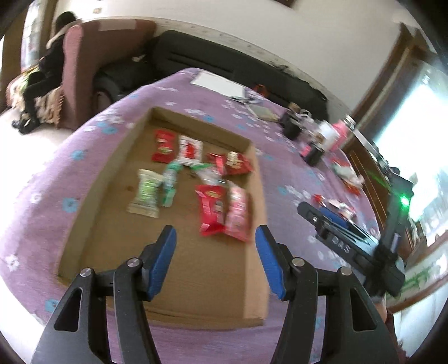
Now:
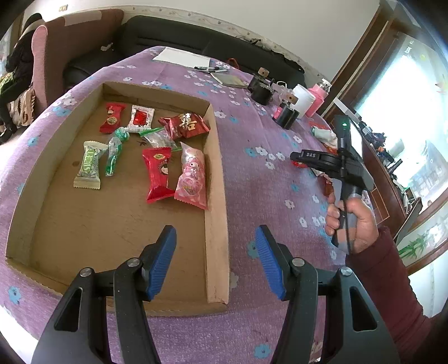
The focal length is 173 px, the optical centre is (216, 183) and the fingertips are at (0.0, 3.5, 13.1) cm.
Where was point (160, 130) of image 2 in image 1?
[210, 166]
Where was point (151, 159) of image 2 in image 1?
[204, 195]
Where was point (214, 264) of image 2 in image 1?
[253, 288]
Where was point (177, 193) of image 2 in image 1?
[226, 228]
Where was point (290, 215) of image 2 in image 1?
[310, 249]
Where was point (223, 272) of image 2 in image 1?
[261, 294]
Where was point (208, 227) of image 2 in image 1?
[250, 258]
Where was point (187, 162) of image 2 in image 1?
[236, 201]
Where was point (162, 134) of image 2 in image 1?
[213, 171]
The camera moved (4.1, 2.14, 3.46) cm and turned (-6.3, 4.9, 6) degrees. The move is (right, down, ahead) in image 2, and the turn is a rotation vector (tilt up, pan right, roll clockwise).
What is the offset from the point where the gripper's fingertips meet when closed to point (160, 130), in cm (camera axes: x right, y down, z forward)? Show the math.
Match in image 1: (210, 166)
Lens distortion: too large to triangulate
Depth by eye ≈ 22.2 cm
Right of the camera ≈ -7.7 cm
Down from the camera ≈ -7.3 cm
Offset = (right, down, depth) − fingertips = (-7.7, -7.3, 22.2) − (0.0, 3.5, 13.1) = (-7.7, -10.8, 9.1) cm
Between the fingers? no
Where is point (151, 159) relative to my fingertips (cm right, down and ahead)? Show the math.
Match in image 1: (204, 195)
Lens distortion: too large to triangulate
Depth by eye ≈ 18.2 cm
Right of the camera ≈ -7.2 cm
Down from the camera ≈ -2.7 cm
Offset = (right, down, depth) − fingertips = (-7.2, -2.7, 18.2) − (0.0, 3.5, 13.1) = (-7.2, -6.2, 5.1) cm
Between the fingers? no
